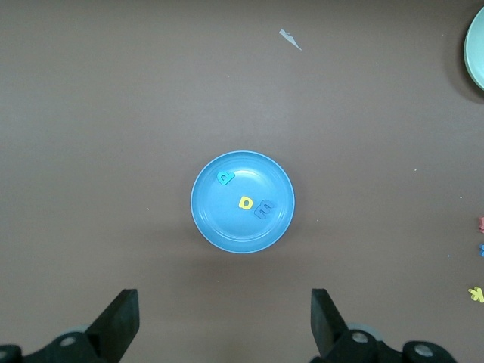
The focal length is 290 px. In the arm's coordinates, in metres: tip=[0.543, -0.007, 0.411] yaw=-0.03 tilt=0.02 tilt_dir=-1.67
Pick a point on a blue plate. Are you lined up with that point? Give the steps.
Blue plate: pixel (243, 192)
Spot straight below the gripper: (239, 193)
Error right in the image ~ 0.007 m
Error up in the image ~ 0.002 m
Image right, in the arm's axes = (cos(yaw), sin(yaw)) = (cos(-0.03), sin(-0.03)) = (1.000, -0.030)
Image up, in the arm's axes = (-sin(yaw), cos(yaw)) = (0.030, 1.000)
Move = error right * image right + error up * image up = 0.007 * (1.000, -0.030) + 0.002 * (0.030, 1.000) = (0.007, 0.002) m
Target = tip + move = (0.543, -0.007) + (0.007, 0.002) = (0.550, -0.005) m
Length of the move = sqrt(0.007**2 + 0.002**2) = 0.007 m
Lined up (within 0.02 m)? 0.007 < 0.02, so yes
